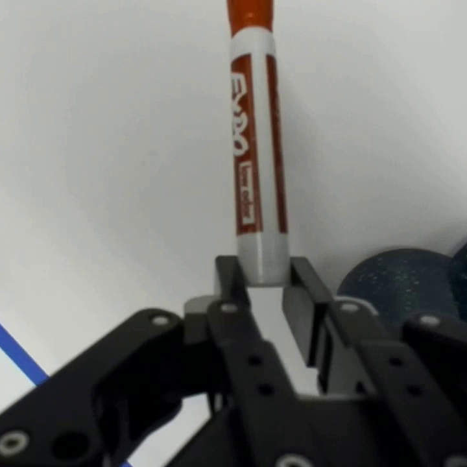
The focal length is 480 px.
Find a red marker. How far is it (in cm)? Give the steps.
Pixel: (260, 143)
Endpoints: (232, 144), (281, 141)
Span in pixels = √((281 - 232)² + (144 - 141)²) = 49 px
True span ≈ 1.6 cm
Depth = focal length · true span / span in pixels = 480 · 1.6 / 49 = 15.7 cm
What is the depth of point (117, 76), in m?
0.305
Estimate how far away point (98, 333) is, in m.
0.413
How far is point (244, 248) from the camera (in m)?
0.158
